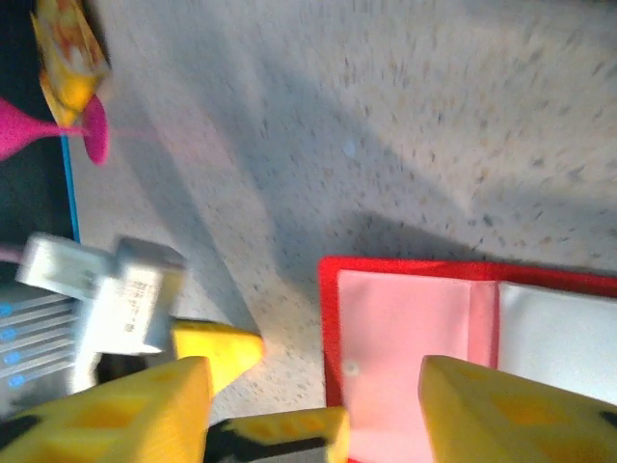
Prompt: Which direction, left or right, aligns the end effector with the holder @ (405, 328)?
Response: From what I can see, right.

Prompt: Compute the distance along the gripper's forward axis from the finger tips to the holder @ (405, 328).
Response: Estimated 2.3 inches.

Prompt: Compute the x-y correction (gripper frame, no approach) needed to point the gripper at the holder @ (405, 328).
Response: The gripper should go 1.5 inches to the right and 1.4 inches down.

